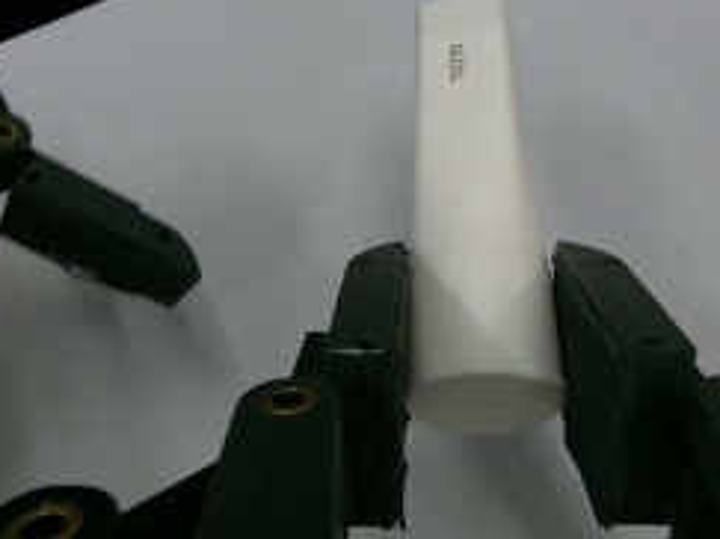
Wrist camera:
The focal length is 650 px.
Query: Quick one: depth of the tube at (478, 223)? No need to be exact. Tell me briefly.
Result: The tube at (478, 223) appears at a camera distance of 9 cm.
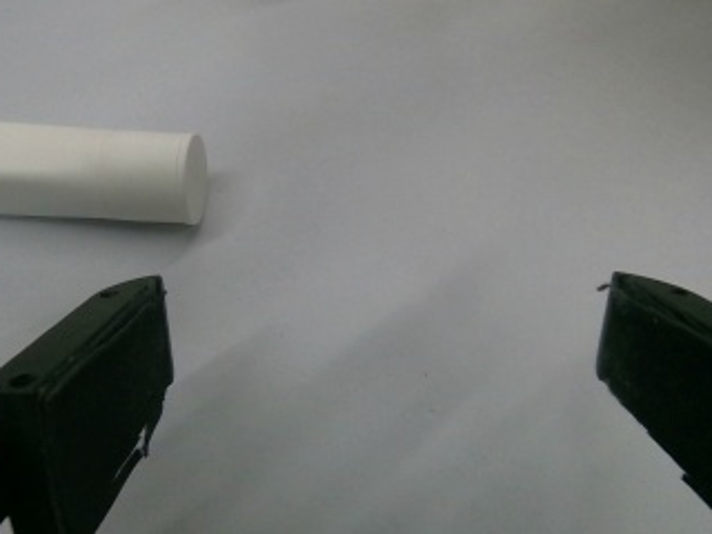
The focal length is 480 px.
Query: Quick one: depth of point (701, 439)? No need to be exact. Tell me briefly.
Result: Point (701, 439) appears at a camera distance of 7 cm.
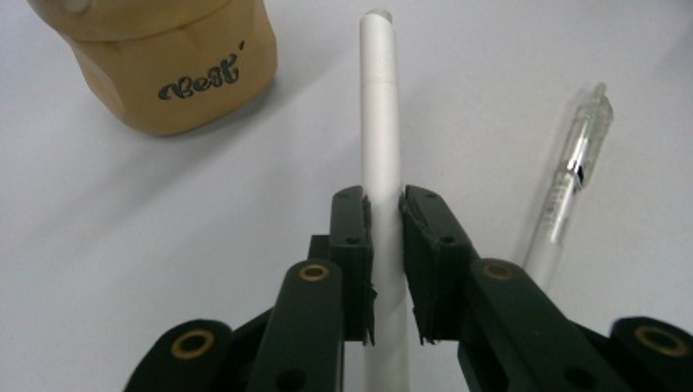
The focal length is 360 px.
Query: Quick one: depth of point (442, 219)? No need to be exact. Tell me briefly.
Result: Point (442, 219) appears at a camera distance of 8 cm.
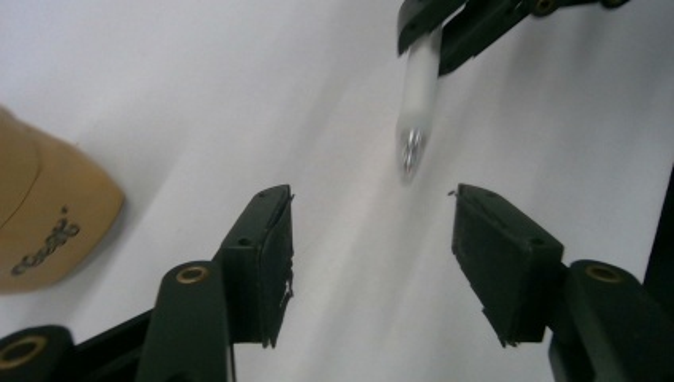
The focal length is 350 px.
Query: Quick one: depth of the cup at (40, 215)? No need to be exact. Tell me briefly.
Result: The cup at (40, 215) appears at a camera distance of 15 cm.
